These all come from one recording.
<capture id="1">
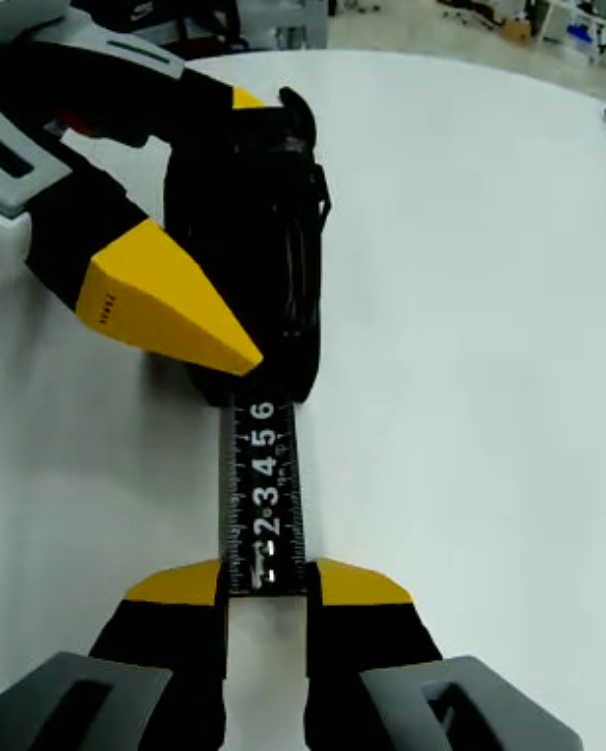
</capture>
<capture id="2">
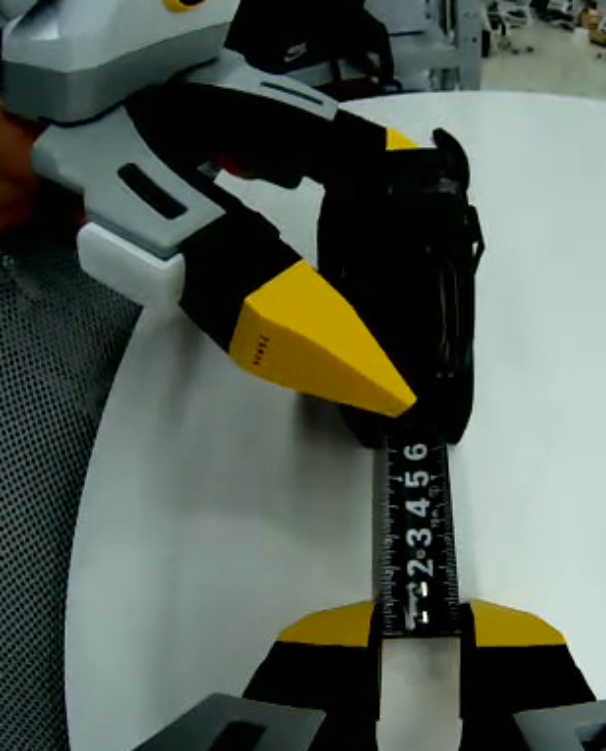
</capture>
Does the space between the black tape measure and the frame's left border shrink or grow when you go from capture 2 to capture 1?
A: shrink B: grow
A: shrink
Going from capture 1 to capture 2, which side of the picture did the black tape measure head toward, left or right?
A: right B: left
A: right
